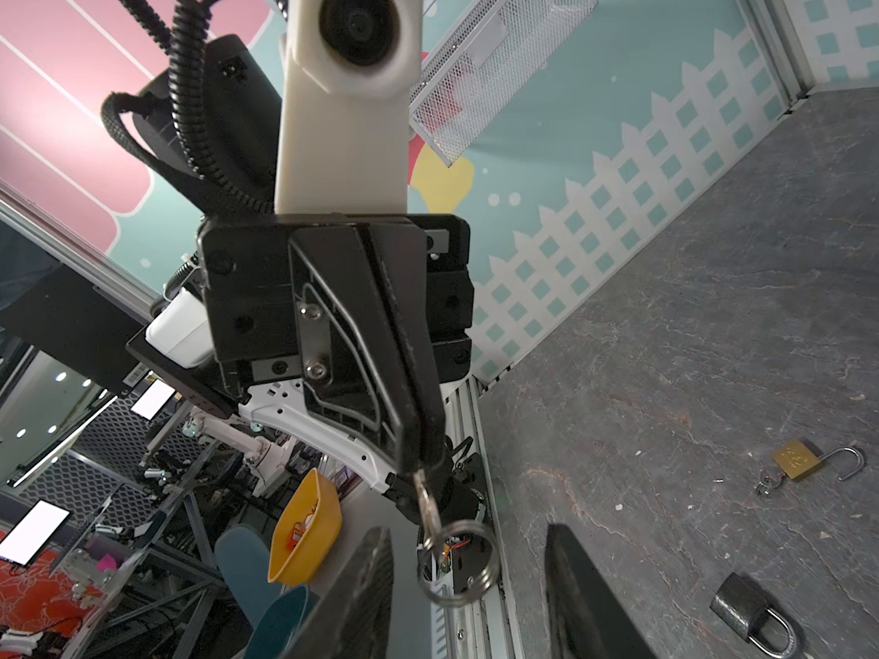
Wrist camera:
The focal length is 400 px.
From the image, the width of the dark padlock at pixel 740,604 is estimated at 3 cm.
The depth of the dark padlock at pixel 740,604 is 29 cm.
